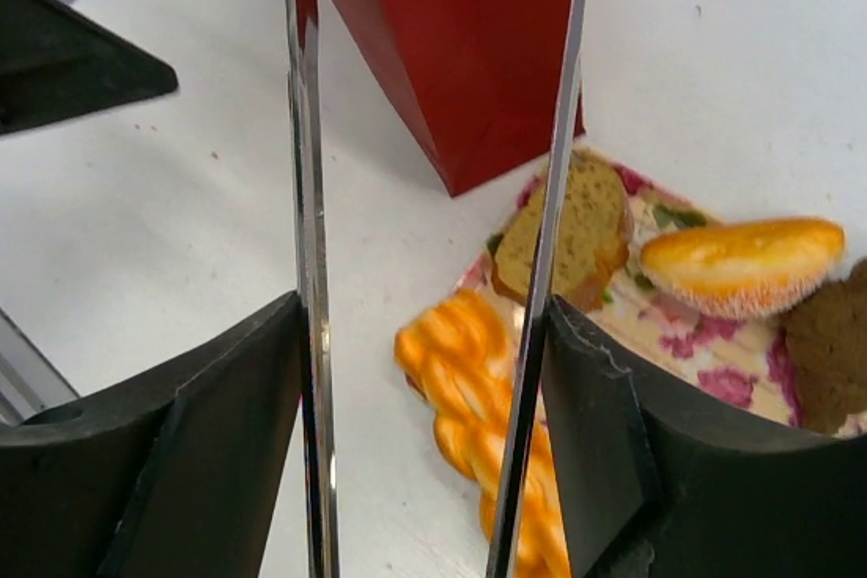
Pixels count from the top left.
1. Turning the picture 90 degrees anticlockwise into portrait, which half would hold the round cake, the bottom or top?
Top.
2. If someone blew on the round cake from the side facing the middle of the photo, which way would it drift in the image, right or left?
Right.
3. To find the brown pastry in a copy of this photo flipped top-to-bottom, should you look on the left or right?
Right.
